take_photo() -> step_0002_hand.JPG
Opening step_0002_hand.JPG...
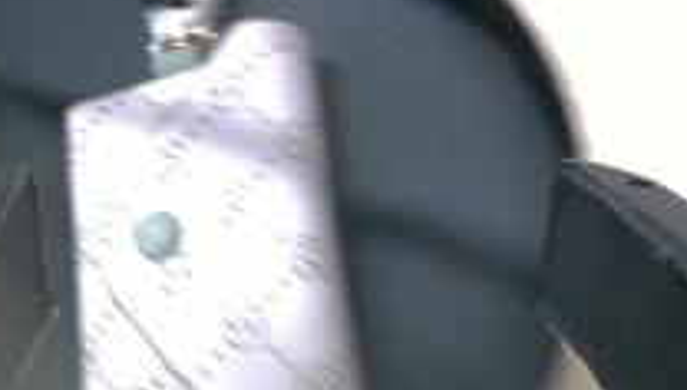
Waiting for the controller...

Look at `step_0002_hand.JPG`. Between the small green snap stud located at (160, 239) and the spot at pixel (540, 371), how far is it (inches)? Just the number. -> 3.2
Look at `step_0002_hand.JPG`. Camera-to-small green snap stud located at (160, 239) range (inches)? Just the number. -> 6.2
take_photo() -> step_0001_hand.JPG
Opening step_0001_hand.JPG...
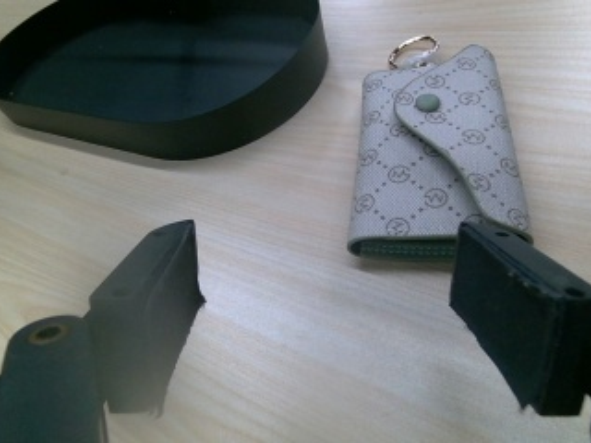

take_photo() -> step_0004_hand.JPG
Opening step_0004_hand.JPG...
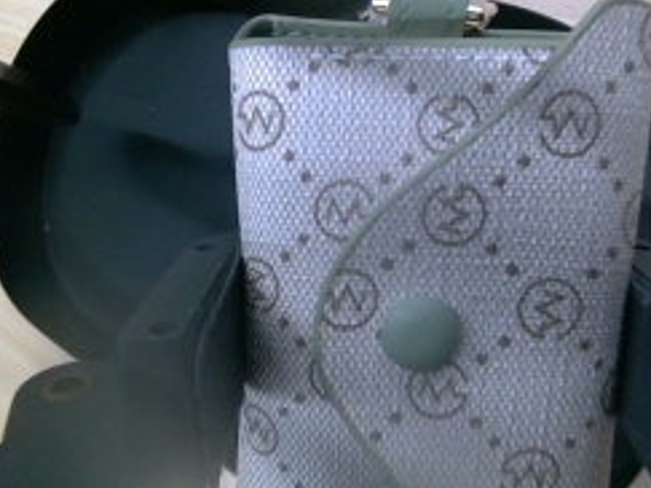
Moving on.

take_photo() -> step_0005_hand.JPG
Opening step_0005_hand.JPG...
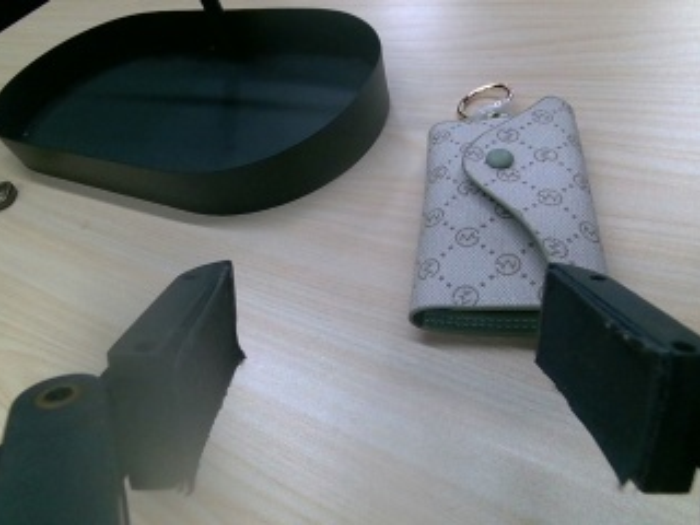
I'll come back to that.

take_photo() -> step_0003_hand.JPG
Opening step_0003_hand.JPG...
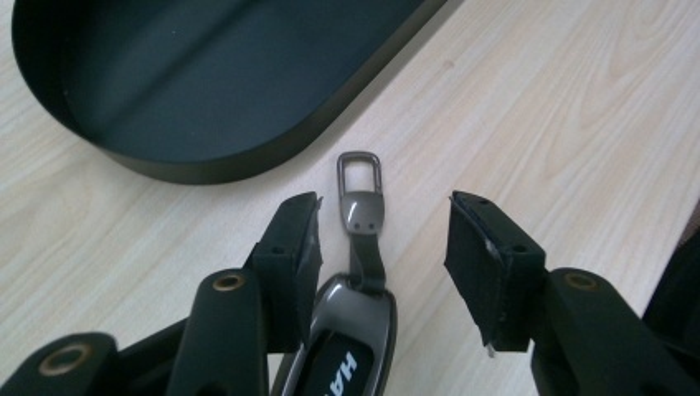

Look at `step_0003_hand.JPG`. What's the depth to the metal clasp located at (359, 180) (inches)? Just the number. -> 7.1
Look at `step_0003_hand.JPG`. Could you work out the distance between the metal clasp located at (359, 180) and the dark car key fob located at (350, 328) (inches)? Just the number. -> 2.8
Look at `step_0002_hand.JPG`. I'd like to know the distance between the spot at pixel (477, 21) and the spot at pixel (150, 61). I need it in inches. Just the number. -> 3.3
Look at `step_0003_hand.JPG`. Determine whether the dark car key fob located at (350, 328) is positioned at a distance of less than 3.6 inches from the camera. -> no
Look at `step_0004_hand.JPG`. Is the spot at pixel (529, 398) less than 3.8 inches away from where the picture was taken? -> yes
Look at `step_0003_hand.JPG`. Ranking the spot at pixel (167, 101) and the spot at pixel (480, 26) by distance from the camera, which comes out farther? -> spot at pixel (480, 26)
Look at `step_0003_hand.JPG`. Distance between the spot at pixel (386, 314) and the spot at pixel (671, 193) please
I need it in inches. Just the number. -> 6.7
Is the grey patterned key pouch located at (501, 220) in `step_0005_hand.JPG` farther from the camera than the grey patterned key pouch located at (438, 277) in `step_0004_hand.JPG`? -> yes
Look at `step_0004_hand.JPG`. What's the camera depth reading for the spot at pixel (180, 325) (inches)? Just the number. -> 2.7
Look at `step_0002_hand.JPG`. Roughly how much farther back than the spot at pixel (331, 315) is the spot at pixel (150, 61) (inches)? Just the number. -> 1.3
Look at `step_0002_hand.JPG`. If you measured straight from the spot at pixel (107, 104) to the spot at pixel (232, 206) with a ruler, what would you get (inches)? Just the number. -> 1.8
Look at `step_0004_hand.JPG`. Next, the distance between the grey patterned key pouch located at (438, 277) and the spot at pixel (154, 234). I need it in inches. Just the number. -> 7.7
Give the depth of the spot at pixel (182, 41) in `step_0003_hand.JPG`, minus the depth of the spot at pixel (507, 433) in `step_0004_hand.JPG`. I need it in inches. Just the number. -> 4.5
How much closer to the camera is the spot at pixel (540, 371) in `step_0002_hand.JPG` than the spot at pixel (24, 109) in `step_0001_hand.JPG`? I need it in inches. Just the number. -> 4.8
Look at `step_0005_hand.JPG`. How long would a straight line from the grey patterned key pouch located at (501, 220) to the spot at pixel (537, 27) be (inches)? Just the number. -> 7.1
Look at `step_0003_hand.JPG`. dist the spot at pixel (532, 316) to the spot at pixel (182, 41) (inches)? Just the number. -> 8.0
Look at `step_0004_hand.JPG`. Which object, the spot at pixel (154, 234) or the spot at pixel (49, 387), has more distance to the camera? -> spot at pixel (154, 234)
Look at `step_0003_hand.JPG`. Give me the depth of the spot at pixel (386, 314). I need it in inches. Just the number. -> 5.7
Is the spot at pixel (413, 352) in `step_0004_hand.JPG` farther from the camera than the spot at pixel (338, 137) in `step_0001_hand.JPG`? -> no
